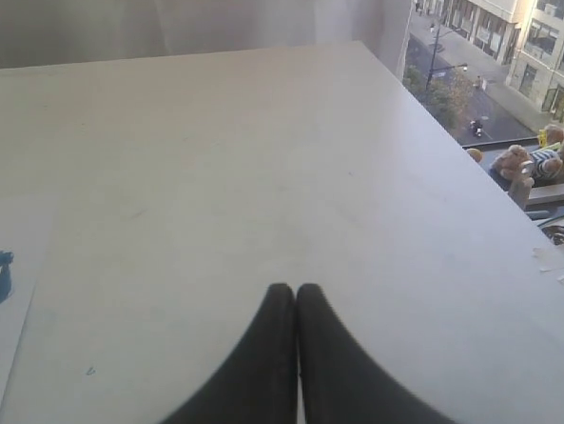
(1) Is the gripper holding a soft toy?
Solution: No, the gripper isn't holding a soft toy.
(2) How far does the camera sit from the spot at (x=2, y=339) in cm?
Solution: 30.3cm
(3) Which is nearer to us in this shot, the soft toy at (x=530, y=163) or the surface at (x=271, y=365)?
Solution: the surface at (x=271, y=365)
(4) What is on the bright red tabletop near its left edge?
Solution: The tabletop is whitish, not red; a blue object is there.
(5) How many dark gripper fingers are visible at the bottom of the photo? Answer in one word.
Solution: Two
(6) Going by depth from the camera, is the surface at (x=65, y=417) the nearer one relative to the spot at (x=2, y=281)?
Solution: yep
